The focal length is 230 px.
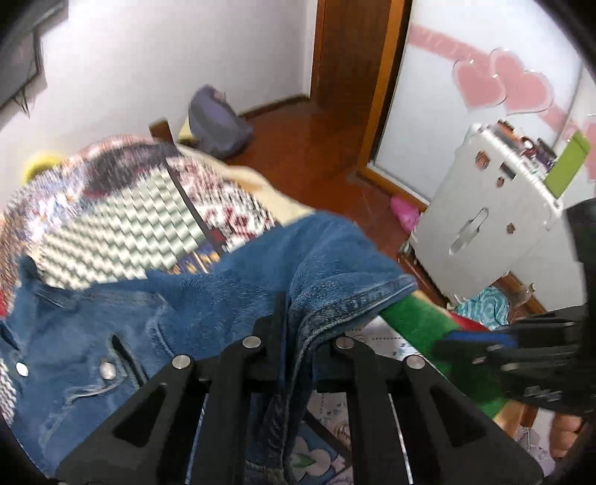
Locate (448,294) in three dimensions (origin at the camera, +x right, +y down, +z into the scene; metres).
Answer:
(0.591, 0.212, 0.746)

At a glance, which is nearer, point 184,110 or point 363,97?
point 184,110

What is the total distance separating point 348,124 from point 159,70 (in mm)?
1419

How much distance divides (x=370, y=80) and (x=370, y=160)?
2.718 ft

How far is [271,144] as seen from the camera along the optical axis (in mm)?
1374

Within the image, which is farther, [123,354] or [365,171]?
[365,171]

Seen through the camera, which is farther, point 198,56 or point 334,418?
point 198,56

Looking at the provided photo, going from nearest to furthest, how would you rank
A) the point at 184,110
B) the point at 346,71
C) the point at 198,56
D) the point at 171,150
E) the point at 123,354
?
1. the point at 123,354
2. the point at 171,150
3. the point at 198,56
4. the point at 184,110
5. the point at 346,71

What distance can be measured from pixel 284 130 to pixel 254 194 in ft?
4.612

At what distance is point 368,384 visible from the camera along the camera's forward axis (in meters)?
0.057

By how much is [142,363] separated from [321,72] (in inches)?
84.51

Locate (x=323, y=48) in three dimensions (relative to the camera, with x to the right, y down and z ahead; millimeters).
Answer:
(208, -1584, 1387)

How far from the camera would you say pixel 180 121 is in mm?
1196

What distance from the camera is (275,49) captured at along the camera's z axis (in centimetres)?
128.7

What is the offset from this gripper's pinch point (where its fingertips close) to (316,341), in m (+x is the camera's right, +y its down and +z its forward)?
(0.007, 0.005, -0.046)

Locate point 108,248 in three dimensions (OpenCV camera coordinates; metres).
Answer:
(-0.260, 0.011, 0.233)

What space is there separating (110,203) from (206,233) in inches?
8.13

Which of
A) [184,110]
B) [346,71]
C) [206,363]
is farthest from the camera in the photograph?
[346,71]

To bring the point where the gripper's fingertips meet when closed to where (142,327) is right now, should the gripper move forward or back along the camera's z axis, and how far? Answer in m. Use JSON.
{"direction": "forward", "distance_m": 0.026}

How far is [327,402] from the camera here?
0.152 metres

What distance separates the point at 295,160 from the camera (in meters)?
1.277

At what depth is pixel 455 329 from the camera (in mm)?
159

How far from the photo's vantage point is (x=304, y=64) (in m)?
1.595

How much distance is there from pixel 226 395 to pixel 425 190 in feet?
3.817

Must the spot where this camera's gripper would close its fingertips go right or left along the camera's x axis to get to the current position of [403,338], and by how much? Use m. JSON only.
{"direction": "right", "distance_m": 0.088}

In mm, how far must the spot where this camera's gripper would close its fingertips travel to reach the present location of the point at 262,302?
29

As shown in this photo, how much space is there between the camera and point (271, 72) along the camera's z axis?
4.714 feet
